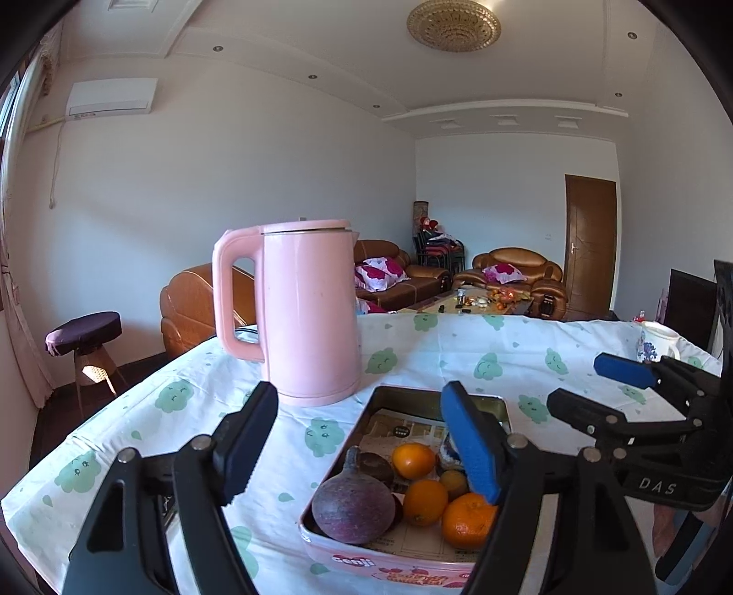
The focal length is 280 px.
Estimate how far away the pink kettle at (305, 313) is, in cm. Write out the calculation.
Actual size ≈ 17.7 cm
Edge pixels: (214, 315), (355, 312)
Apparent size = sqrt((355 - 214)^2 + (315 - 312)^2) = 141 px
Distance = focal length * actual size / apparent size = 280 * 17.7 / 141 = 35.1 cm
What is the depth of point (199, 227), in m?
2.033
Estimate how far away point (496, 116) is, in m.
2.909
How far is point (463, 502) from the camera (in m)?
0.158
